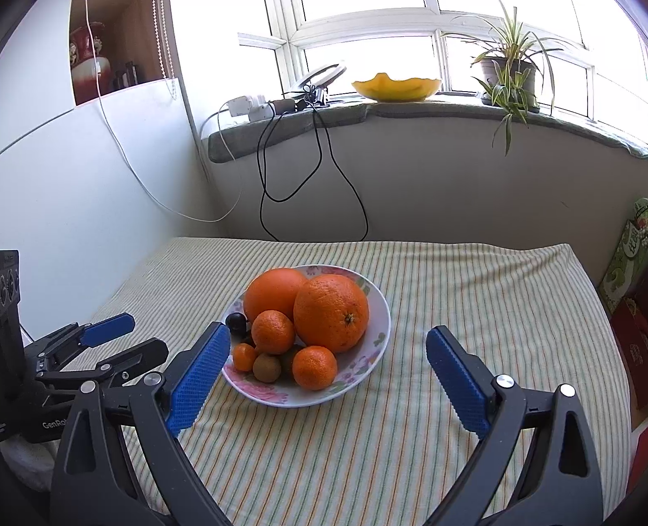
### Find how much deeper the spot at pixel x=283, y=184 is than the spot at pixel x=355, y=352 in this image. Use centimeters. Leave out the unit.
33.7

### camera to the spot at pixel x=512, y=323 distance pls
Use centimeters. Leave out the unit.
21.2

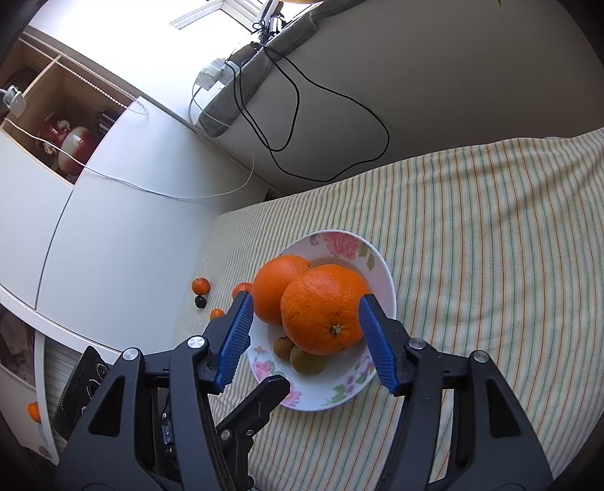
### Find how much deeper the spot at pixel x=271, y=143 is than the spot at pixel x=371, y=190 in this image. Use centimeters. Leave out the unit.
24.7

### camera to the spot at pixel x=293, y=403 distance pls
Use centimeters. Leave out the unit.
16.2

